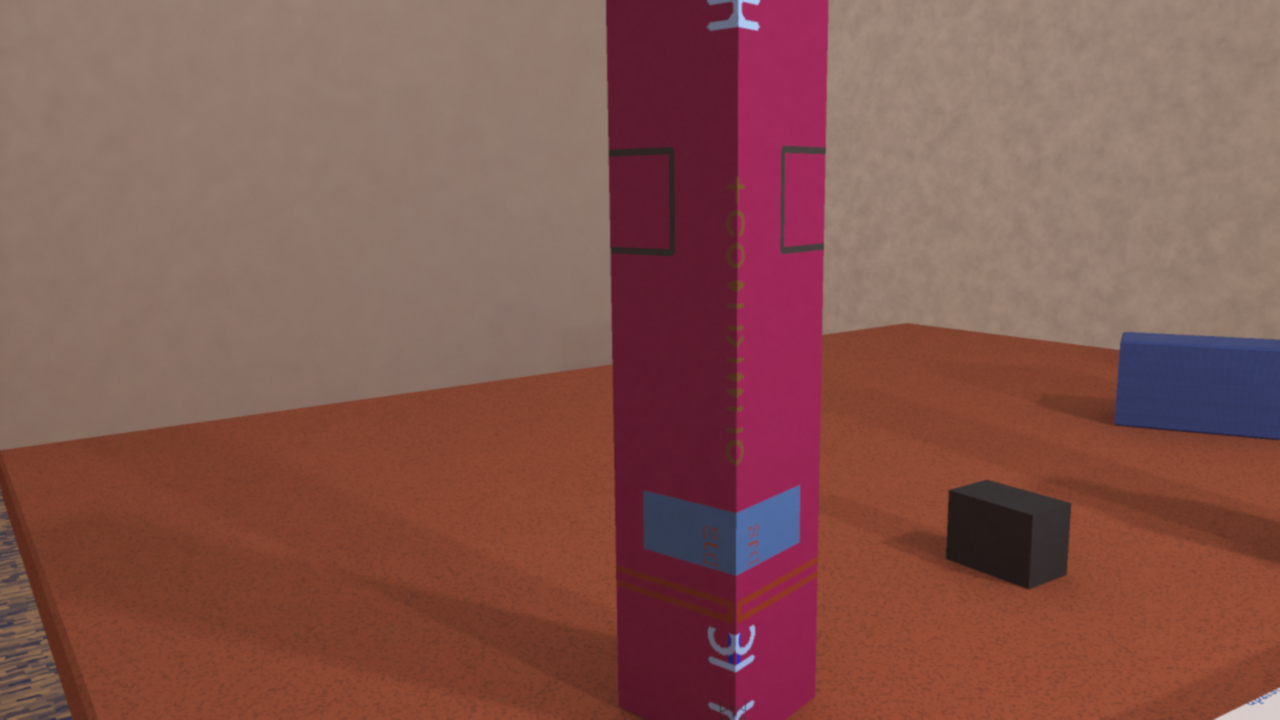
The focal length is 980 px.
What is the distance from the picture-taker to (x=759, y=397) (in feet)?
0.814

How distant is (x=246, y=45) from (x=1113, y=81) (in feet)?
8.664

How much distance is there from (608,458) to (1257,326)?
9.327ft

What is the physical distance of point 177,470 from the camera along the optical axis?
1.748 ft

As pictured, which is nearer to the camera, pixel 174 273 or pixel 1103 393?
pixel 1103 393

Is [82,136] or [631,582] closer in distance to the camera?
[631,582]

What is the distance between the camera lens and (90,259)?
9.185 ft

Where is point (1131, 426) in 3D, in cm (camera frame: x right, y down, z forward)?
(29.9, 4.0, 59.9)

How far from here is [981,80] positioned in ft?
10.991

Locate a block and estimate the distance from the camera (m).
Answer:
(1008,533), 0.367 m

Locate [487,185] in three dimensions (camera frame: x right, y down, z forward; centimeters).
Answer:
(-55.1, -63.0, 355.8)

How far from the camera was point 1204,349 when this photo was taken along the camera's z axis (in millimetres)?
573

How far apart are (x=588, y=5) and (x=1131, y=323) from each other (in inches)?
87.29

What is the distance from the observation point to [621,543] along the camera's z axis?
10.76 inches

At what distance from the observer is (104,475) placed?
1.723ft

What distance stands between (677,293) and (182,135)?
3.056 meters

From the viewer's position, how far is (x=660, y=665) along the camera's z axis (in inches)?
10.63
